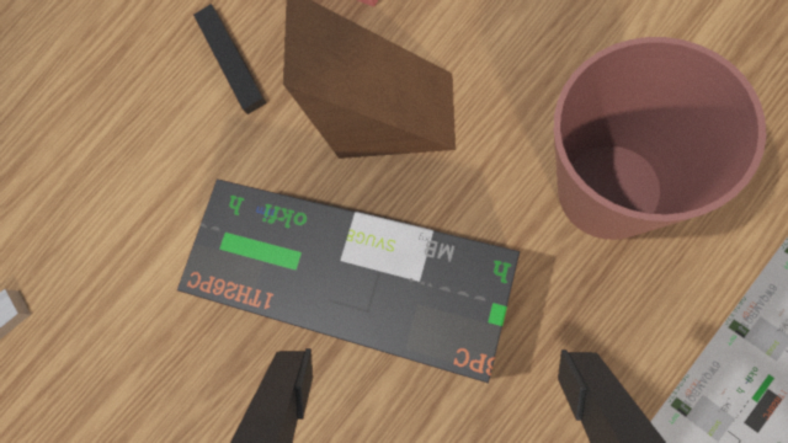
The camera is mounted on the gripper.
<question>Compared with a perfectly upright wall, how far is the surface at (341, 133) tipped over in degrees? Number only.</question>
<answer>0</answer>
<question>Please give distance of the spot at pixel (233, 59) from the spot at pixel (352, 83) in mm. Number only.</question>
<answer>140</answer>
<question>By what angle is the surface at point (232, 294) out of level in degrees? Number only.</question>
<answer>0</answer>
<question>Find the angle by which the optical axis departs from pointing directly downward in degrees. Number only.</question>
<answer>17</answer>
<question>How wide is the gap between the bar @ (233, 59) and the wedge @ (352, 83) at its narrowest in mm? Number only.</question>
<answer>55</answer>
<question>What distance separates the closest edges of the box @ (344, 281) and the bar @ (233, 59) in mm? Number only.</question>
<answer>70</answer>
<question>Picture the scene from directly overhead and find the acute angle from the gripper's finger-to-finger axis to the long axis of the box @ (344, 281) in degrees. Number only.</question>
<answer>16</answer>
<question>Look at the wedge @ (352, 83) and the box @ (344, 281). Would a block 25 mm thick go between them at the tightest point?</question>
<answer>yes</answer>
